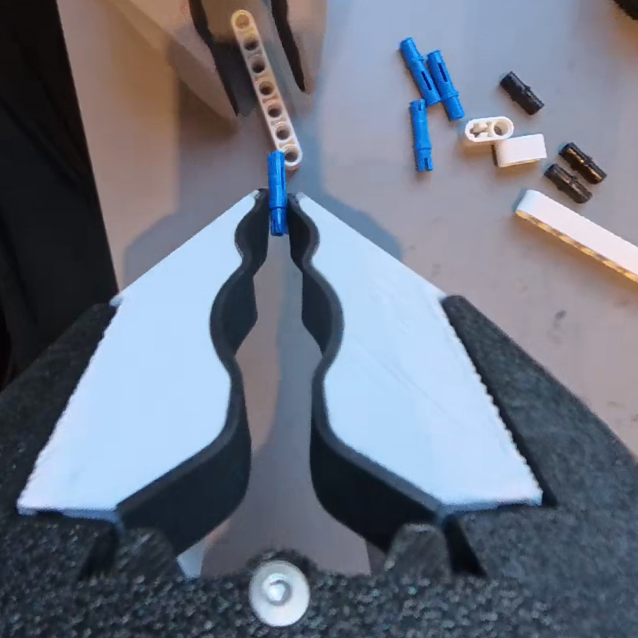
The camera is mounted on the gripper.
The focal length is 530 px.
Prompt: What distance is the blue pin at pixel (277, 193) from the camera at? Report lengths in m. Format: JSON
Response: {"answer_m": 0.140}

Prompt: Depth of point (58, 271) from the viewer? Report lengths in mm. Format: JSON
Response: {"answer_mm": 271}

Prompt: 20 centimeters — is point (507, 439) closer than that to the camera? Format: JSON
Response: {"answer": true}

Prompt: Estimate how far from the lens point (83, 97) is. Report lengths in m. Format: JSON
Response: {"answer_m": 0.172}

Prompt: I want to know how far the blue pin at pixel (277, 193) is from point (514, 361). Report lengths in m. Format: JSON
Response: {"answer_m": 0.078}

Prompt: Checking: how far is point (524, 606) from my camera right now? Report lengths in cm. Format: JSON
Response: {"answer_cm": 5.7}

